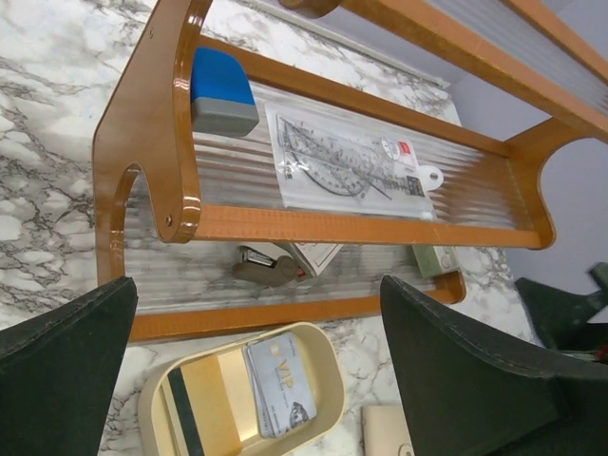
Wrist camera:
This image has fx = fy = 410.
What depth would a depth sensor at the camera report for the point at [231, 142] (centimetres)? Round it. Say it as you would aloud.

Twenty-six centimetres.

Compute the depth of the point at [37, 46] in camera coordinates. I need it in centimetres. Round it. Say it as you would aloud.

Thirty-six centimetres.

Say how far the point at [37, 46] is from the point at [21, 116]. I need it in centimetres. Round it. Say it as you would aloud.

Eight centimetres.

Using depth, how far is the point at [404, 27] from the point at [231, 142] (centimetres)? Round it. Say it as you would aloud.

Thirteen centimetres.

